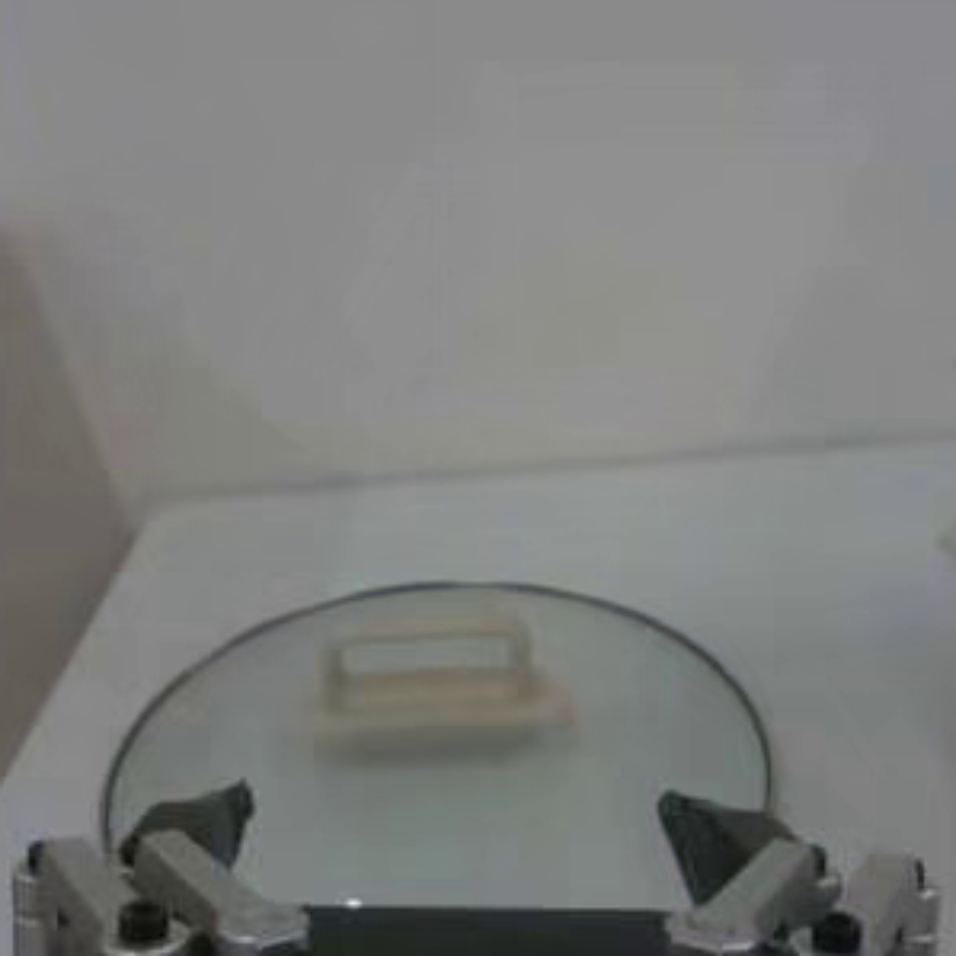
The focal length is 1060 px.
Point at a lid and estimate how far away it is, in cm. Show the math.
Pixel: (455, 727)
Edge pixels: (127, 740), (766, 750)
Apparent size = √((766 - 127)² + (750 - 740)²) = 639 px
Physical size ≈ 28.3 cm
Distance from the camera = focal length · physical size / apparent size = 1060 · 28.3 / 639 = 46.9 cm
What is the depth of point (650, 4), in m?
0.586
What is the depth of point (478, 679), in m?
0.443
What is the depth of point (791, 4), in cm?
58.4
